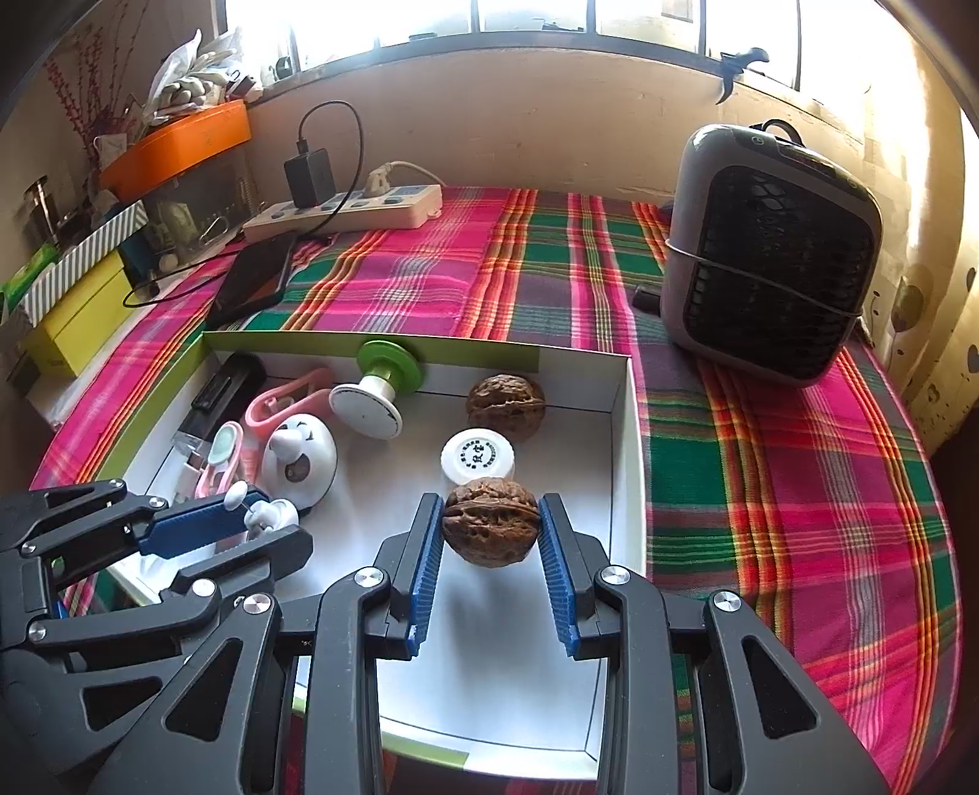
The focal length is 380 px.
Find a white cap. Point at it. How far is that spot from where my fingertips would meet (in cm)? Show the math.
Where the fingertips would meet: at (490, 514), depth: about 12.9 cm
White cap: at (474, 454), depth: about 13.4 cm
Forward = object depth - fingertip depth = 13.4 - 12.9 = 0.5 cm
Right of the fingertips: about -0.6 cm
Down from the fingertips: about -2.1 cm
Total distance = sqrt(forward^2 + right^2 + down^2) = sqrt(0.5^2 + (-0.6)^2 + (-2.1)^2) = 2.2 cm
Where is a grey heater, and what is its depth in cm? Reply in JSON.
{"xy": [773, 244], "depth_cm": 12.3}
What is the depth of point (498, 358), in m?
0.15
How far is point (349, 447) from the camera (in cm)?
16.1
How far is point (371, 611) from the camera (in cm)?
7.1
